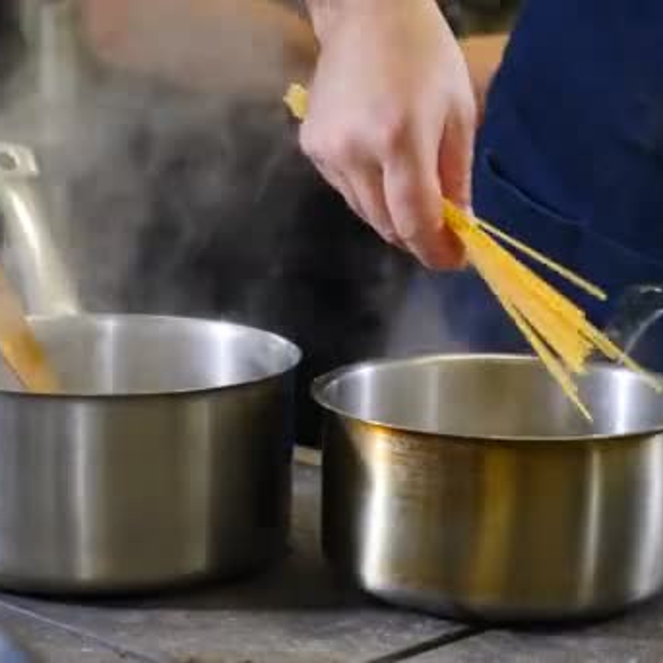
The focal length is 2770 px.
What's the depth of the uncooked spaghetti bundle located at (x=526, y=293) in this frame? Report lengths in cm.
135.6
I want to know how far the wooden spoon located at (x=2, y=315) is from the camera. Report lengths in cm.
140.5
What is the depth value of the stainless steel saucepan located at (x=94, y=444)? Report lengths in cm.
129.0
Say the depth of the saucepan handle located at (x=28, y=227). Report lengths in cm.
146.2
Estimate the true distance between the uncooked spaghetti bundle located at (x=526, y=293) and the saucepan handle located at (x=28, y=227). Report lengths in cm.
27.6
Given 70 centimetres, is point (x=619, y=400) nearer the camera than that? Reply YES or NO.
NO.
